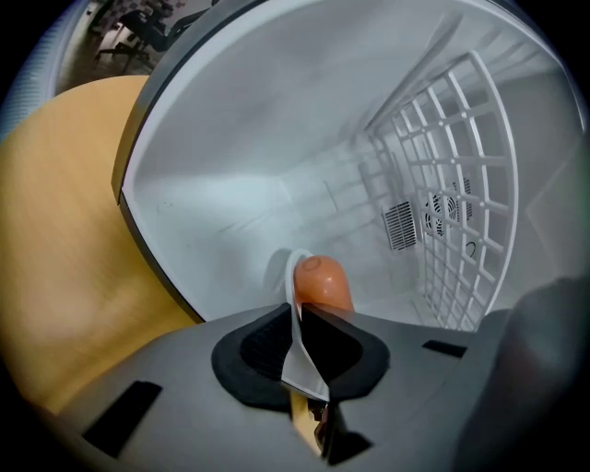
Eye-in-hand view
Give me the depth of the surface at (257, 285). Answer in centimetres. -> 11.3 centimetres
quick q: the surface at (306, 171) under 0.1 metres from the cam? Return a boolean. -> false
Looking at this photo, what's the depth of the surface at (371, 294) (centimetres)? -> 27.9 centimetres
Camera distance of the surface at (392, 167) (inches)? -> 7.1 inches
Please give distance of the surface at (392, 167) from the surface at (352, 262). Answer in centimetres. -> 18.3 centimetres
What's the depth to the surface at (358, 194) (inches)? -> 8.2 inches
